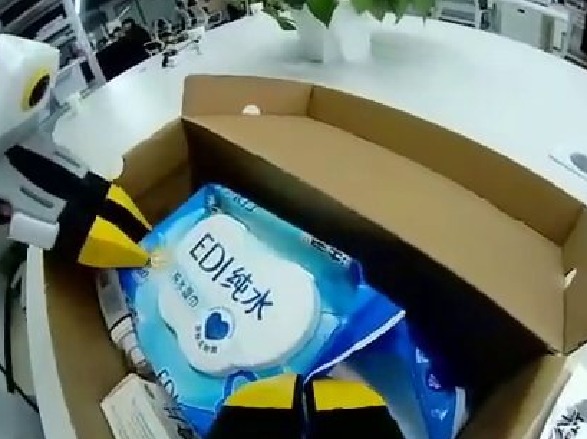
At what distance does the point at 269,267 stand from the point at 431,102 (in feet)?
1.095

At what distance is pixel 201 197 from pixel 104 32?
6.544m

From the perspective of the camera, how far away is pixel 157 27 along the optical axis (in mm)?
4520

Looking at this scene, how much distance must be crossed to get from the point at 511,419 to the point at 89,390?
0.585 feet

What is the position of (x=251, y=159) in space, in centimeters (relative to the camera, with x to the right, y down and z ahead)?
(-2.5, -3.5, 17.5)

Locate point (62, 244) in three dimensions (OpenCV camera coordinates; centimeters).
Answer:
(-13.9, 1.2, 14.2)

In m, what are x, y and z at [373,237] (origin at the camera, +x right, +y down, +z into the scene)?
(0.033, 0.007, 0.121)

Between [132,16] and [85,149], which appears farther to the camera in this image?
[132,16]

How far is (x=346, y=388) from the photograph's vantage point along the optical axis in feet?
0.298

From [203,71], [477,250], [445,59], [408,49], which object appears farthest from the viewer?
[203,71]

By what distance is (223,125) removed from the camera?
22.4 cm

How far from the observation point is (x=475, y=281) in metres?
0.090

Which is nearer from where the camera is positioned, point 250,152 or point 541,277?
point 541,277

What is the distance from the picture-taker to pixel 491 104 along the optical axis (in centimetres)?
33.3

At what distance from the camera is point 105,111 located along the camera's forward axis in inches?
28.91

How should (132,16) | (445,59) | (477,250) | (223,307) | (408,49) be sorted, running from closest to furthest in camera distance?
1. (477,250)
2. (223,307)
3. (445,59)
4. (408,49)
5. (132,16)

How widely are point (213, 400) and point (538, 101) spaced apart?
0.543m

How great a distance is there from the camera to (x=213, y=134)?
206 mm

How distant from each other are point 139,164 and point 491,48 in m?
0.751

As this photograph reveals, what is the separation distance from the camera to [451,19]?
2232 mm

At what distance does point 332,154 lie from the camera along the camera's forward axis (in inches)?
8.05

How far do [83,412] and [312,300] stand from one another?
0.401ft

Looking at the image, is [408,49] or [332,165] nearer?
[332,165]
